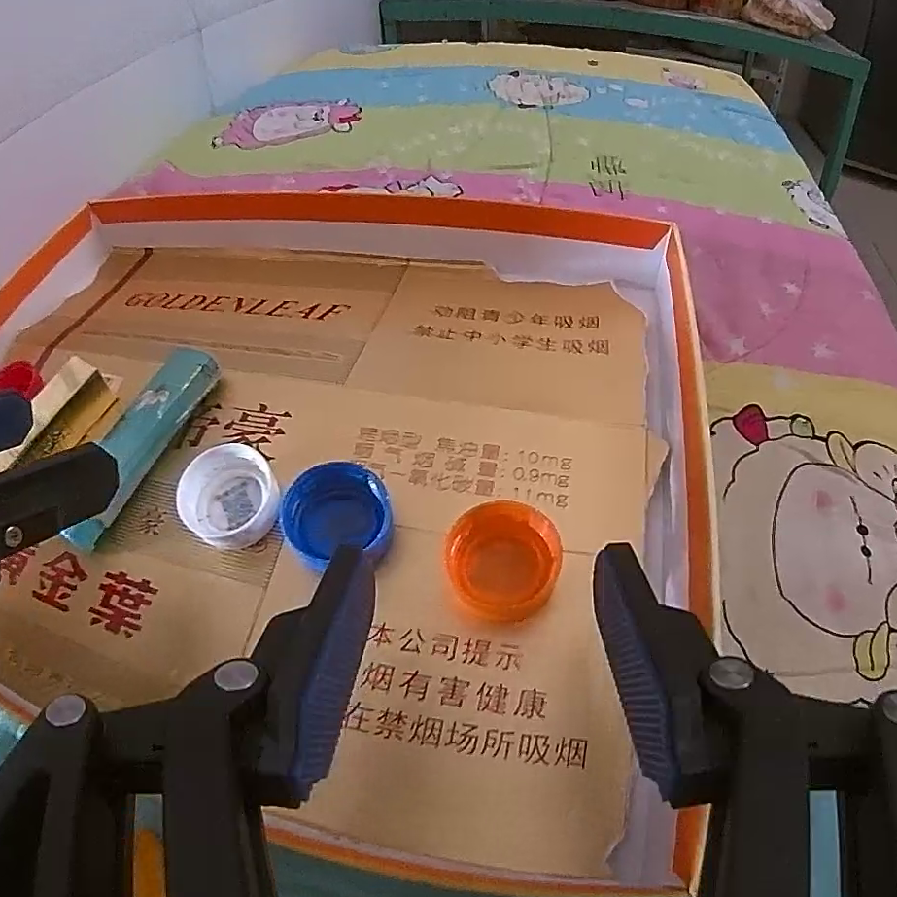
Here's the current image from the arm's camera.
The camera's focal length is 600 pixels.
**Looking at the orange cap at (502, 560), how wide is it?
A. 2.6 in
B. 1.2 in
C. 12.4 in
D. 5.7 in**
B

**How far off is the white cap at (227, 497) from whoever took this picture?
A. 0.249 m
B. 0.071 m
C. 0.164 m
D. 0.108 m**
C

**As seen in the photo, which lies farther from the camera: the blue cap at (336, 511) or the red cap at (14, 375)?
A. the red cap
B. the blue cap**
A

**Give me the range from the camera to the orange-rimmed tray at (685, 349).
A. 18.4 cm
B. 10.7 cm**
A

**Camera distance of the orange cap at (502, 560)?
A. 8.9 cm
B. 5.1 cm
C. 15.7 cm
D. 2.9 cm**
C

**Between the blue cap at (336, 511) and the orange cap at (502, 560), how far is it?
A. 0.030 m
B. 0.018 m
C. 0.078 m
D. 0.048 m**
D

